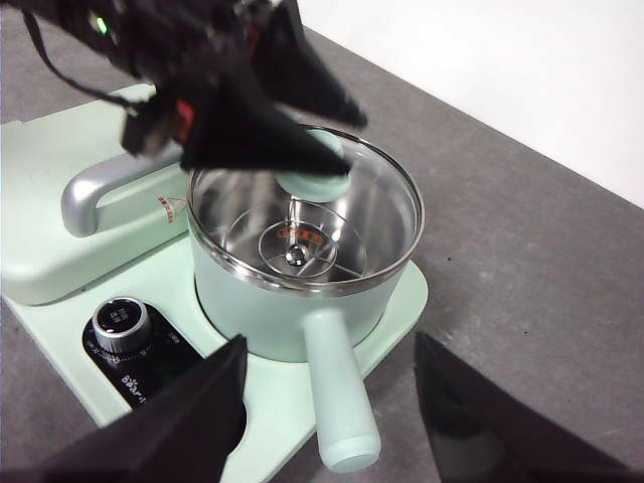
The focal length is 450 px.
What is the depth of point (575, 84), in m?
0.60
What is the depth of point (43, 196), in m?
0.34
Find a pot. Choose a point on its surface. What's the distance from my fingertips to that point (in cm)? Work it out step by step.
Where the fingertips would meet: pixel (333, 348), depth: about 12.3 cm
Pot: pixel (300, 256), depth: about 33.3 cm
Ahead = object depth - fingertip depth = 33.3 - 12.3 = 21.0 cm
Right of the fingertips: about -2.3 cm
Down from the fingertips: about -1.8 cm
Distance = sqrt(ahead^2 + right^2 + down^2) = sqrt(21.0^2 + (-2.3)^2 + (-1.8)^2) = 21.2 cm
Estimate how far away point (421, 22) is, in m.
0.70
